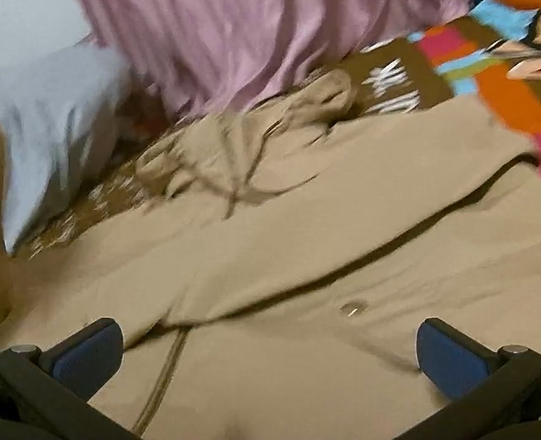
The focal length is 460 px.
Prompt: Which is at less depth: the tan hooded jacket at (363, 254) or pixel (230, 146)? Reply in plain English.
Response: Should be the tan hooded jacket at (363, 254).

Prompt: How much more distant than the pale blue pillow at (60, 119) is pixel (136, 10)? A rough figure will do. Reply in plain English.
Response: 33 cm more distance.

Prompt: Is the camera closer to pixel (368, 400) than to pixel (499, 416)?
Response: No.

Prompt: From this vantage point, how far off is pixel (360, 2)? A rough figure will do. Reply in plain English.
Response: Around 112 cm.

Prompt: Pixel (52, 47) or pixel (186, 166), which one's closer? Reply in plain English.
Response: Closer: pixel (186, 166)

